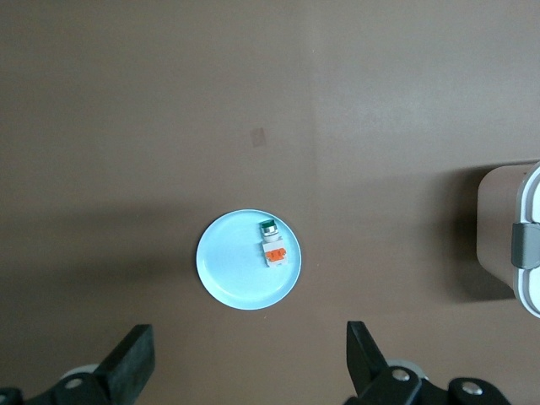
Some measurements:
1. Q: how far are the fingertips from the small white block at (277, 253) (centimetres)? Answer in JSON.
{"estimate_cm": 39.5}
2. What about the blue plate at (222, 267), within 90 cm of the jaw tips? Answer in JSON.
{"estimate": true}
